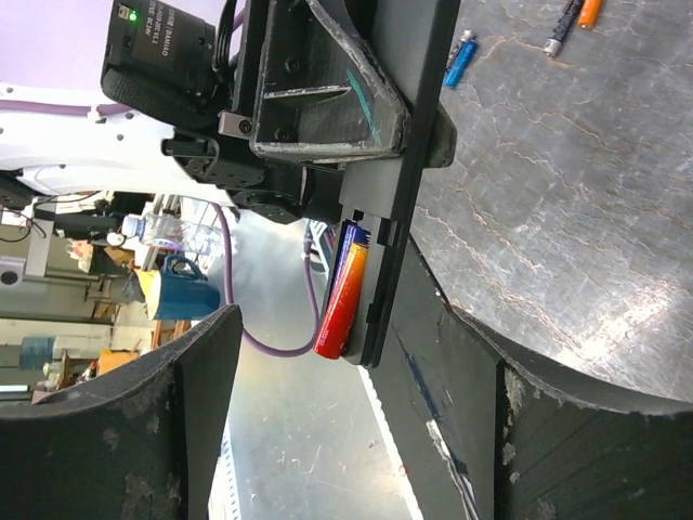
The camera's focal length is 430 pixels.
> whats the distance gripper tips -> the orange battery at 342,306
3 mm.
